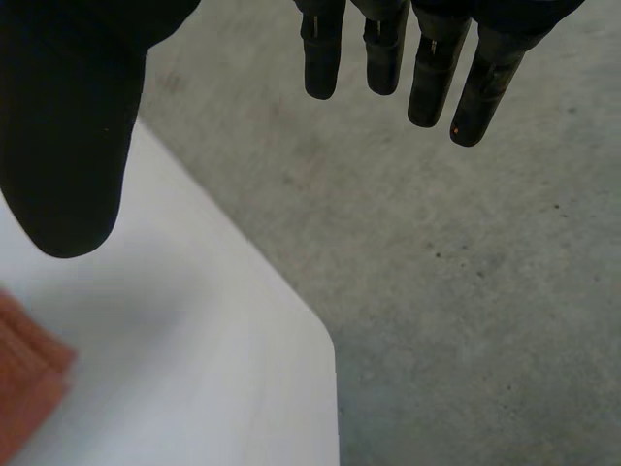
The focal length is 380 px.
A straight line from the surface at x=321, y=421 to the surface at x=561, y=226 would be 43.6 centimetres long.
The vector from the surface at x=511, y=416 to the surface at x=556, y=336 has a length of 17.2 centimetres.
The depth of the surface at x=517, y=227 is 55.7 centimetres.
